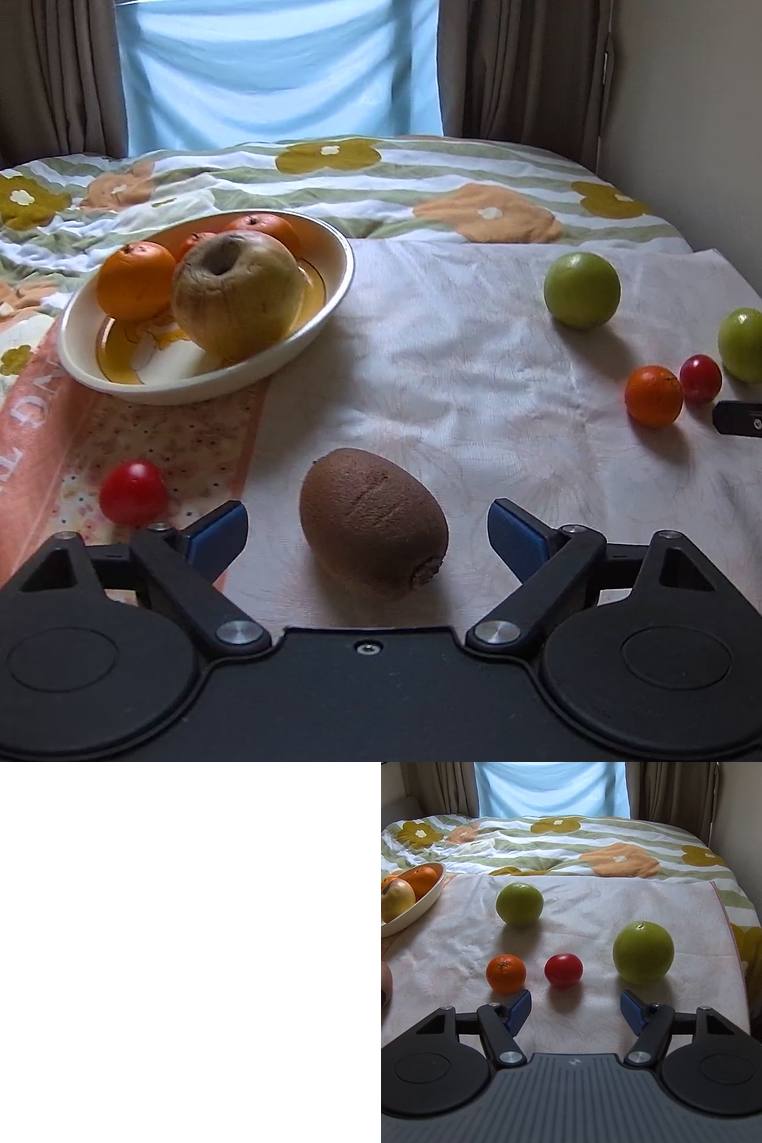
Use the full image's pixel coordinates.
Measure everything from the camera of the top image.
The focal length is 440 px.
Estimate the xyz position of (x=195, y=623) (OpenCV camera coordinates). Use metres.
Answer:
(-0.031, 0.040, 0.060)

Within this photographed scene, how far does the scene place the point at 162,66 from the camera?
3.563ft

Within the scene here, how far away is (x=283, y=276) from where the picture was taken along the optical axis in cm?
21.2

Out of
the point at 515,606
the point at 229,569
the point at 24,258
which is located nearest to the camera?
the point at 515,606

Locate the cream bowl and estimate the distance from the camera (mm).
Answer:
(319, 317), 220 mm

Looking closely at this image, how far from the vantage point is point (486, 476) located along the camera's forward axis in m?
0.197

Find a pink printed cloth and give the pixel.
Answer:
(14,446)

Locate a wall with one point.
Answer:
(742,130)

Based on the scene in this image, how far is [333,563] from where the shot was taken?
147mm

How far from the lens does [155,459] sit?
7.88 inches

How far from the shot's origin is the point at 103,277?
0.240 metres

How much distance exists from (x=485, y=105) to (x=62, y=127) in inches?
56.78

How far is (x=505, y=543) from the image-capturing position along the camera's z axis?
123mm

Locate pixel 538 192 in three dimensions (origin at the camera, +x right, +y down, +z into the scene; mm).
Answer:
(367, -442, 902)

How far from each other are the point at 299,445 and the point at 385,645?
15.6 cm

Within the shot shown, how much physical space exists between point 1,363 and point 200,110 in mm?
1198

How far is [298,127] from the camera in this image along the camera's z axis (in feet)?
4.380

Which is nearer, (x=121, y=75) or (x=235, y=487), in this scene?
(x=235, y=487)

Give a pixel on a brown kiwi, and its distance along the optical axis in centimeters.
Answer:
(374, 522), 14.6 centimeters

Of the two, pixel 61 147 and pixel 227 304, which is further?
pixel 61 147

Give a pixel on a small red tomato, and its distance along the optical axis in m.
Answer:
(133,491), 0.165 m

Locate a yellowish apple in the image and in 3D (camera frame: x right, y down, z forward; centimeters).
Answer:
(239,293), at (-6.8, -4.2, 19.9)

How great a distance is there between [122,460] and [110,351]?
3.46 inches
